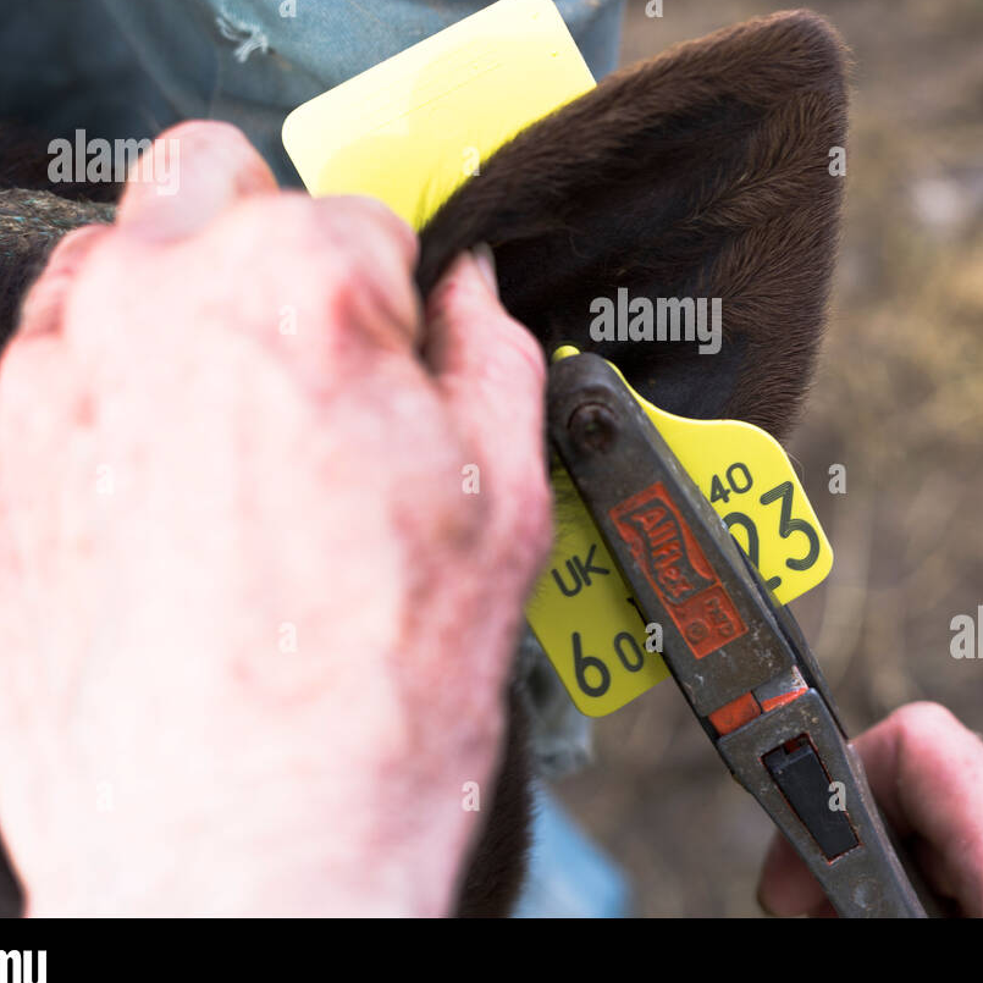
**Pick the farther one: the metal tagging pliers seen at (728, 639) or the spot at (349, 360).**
The metal tagging pliers seen at (728, 639)

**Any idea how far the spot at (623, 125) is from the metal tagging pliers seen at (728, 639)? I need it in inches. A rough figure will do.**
4 in

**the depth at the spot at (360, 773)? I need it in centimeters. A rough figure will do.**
34 cm

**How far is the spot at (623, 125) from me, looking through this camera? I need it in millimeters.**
420 mm

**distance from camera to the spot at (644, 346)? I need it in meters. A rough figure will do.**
0.46 m

